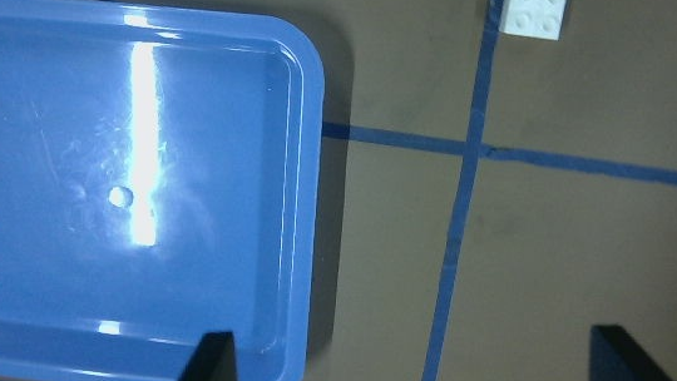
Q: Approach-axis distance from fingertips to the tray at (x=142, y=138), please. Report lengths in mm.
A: 239 mm
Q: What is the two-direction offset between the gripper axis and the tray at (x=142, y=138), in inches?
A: Left 6.5 in, up 1.1 in
